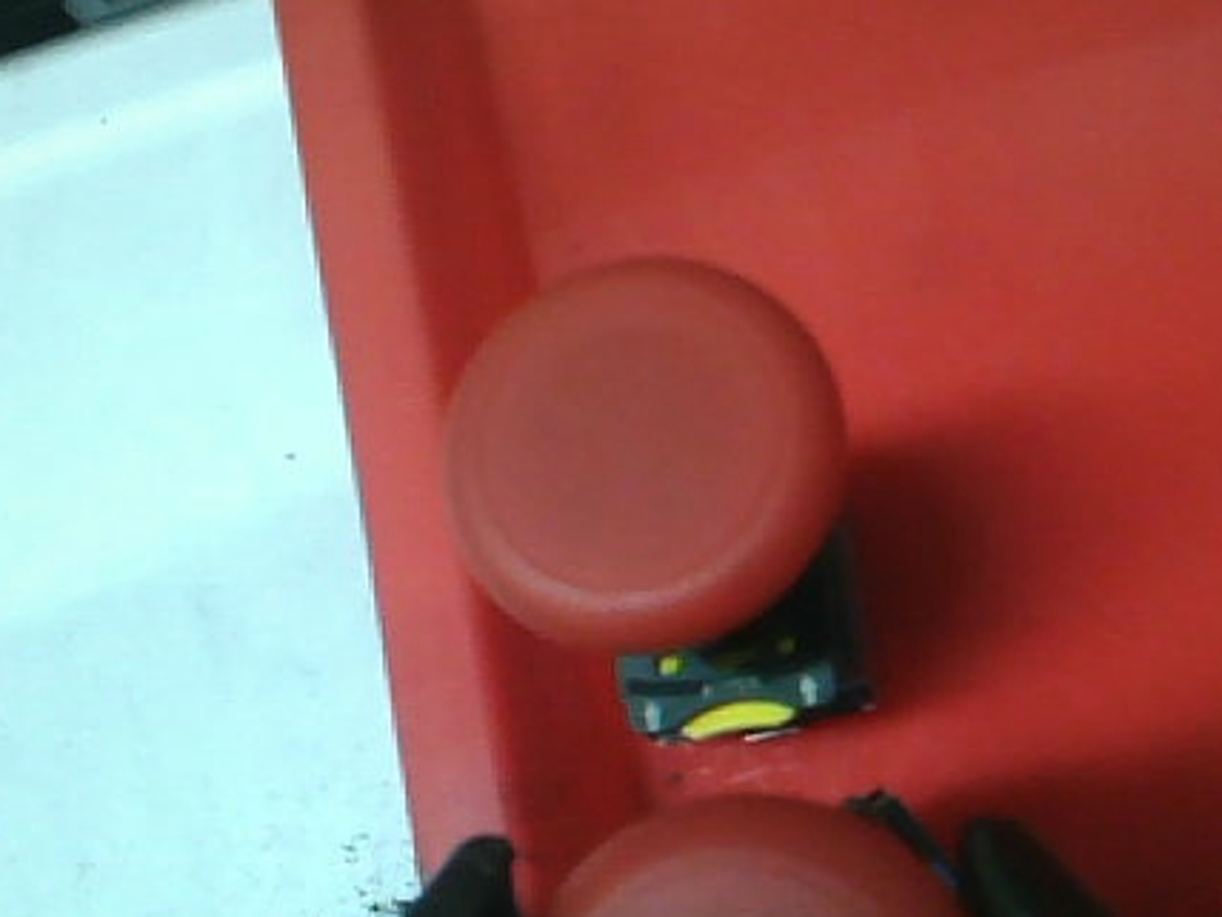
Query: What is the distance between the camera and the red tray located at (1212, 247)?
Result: 20.6cm.
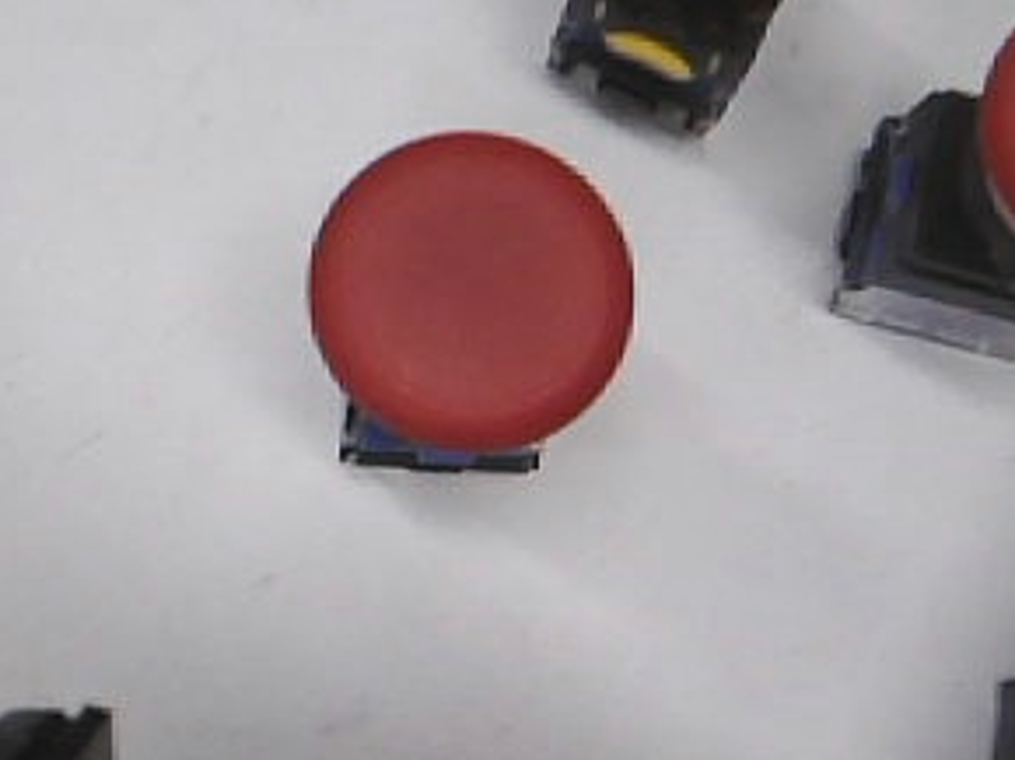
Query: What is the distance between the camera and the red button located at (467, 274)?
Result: 19.7cm.
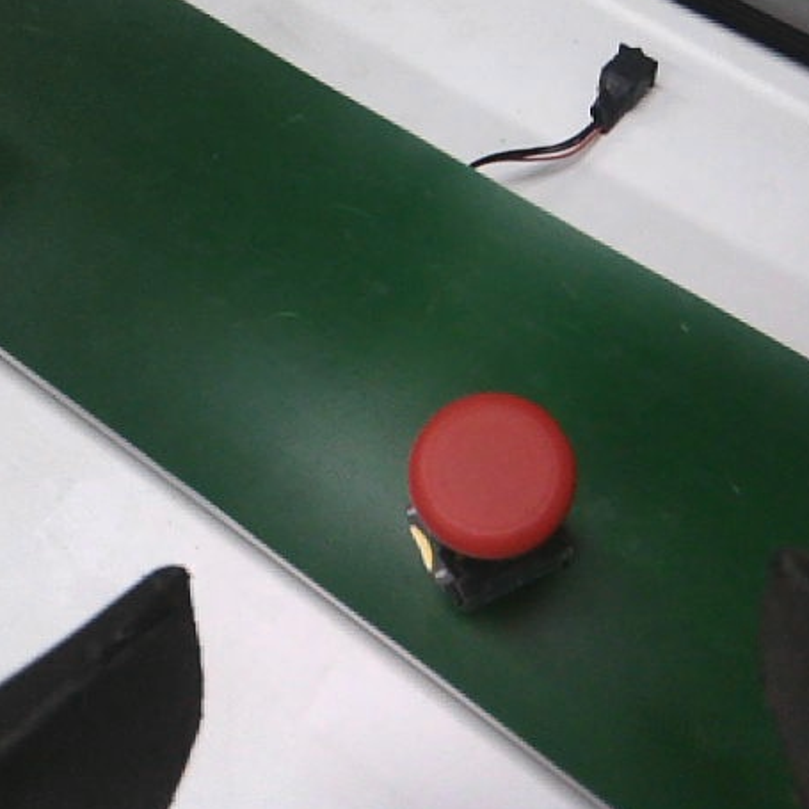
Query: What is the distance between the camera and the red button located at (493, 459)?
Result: 21.1cm.
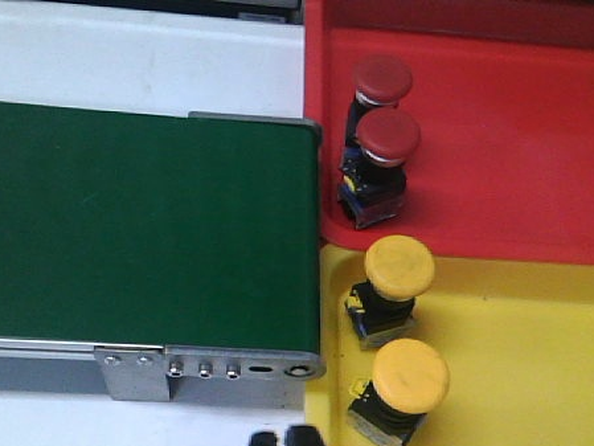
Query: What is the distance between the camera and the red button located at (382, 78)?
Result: 40.2cm.
